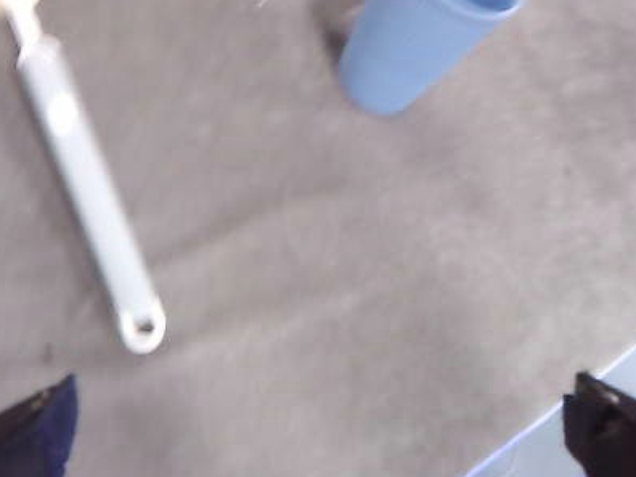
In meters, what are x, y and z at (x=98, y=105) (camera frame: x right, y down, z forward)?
(-0.118, -0.072, 0.396)

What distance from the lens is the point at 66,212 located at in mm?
358

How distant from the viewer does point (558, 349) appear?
45.7cm

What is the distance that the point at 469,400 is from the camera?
410 mm

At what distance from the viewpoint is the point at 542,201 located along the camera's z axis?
1.684ft

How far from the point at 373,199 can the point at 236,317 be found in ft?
0.409

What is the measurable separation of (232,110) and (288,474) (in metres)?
0.211

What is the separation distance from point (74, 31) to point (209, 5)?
3.59 inches

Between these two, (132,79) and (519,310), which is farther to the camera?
(519,310)

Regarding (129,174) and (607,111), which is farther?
(607,111)

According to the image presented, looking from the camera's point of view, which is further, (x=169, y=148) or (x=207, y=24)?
(x=207, y=24)

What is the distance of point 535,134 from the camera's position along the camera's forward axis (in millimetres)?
545

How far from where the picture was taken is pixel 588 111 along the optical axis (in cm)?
58.7

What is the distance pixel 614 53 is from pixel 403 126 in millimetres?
268

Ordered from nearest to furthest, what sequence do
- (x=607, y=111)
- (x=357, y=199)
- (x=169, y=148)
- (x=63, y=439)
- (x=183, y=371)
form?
(x=63, y=439), (x=183, y=371), (x=169, y=148), (x=357, y=199), (x=607, y=111)

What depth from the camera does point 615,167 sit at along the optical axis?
568 millimetres

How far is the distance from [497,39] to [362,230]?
0.241 meters

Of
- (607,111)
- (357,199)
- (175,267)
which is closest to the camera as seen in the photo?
(175,267)

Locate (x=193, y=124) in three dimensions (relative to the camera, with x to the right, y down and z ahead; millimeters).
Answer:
(-71, -65, 416)

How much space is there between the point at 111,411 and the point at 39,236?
9.0 cm

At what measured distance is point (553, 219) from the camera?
510mm

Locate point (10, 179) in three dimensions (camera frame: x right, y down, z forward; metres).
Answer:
(-0.148, -0.028, 0.354)

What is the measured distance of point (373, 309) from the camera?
0.409m
